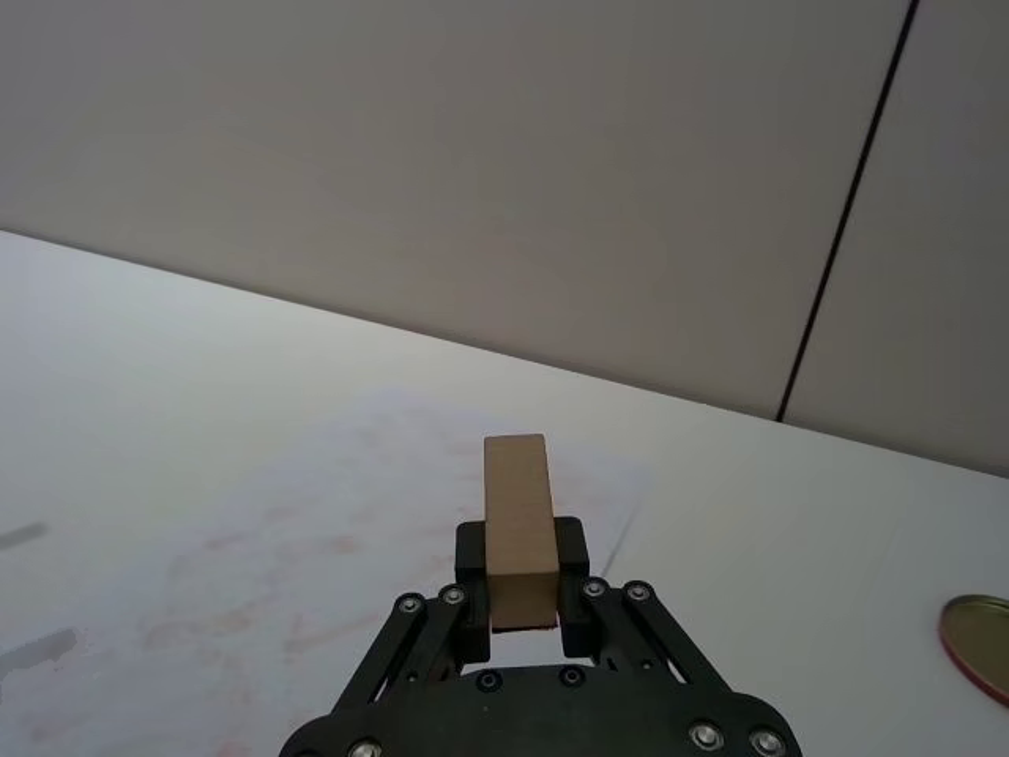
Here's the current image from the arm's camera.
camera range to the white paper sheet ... 28 cm.
